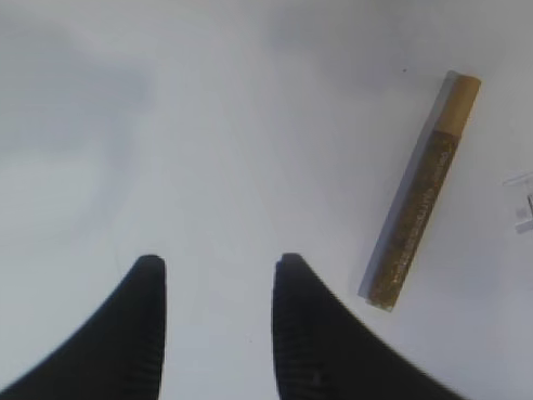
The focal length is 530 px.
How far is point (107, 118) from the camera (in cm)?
27.6
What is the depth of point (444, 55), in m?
0.29
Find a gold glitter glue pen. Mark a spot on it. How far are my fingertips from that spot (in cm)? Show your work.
Where the fingertips would meet: pixel (218, 291), depth ≈ 12.0 cm
Gold glitter glue pen: pixel (424, 177), depth ≈ 28.0 cm
Ahead = object depth − fingertip depth = 28.0 − 12.0 = 16.0 cm
Right of the fingertips ≈ 11.0 cm
Down from the fingertips ≈ -1.8 cm
Total distance = √(ahead² + right² + down²) = √(16.0² + 11.0² + (-1.8)²) = 19.5 cm
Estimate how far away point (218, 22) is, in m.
0.28
